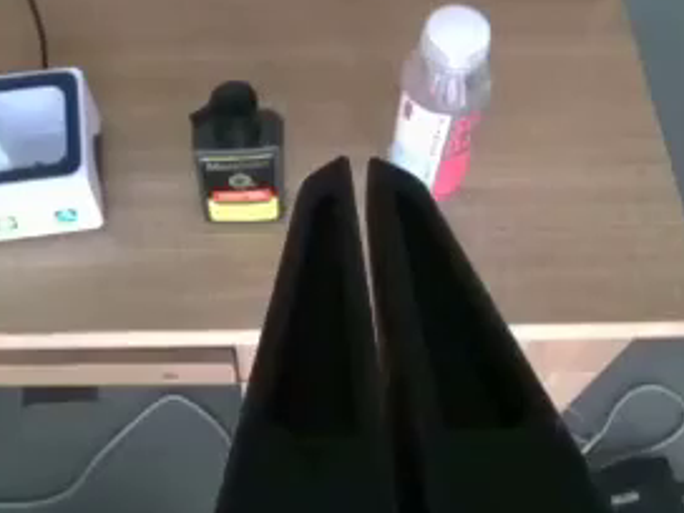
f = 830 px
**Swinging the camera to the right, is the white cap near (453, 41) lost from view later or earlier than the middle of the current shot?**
Later

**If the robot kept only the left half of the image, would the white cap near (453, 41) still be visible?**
No

